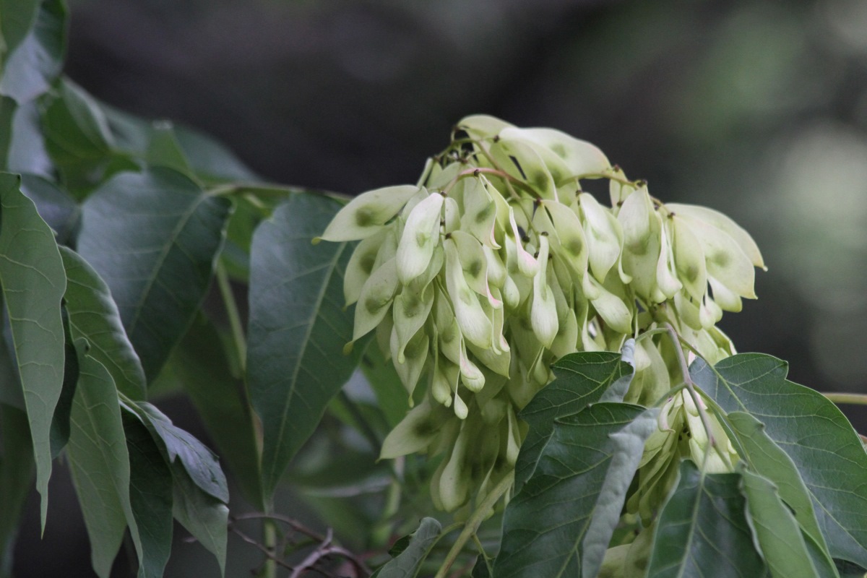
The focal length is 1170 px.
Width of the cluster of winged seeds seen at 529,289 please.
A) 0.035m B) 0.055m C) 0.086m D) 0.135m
D
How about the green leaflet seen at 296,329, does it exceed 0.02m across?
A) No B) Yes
B
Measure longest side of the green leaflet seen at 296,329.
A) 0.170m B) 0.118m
B
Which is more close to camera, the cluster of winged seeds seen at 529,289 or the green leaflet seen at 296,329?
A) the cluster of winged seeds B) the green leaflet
A
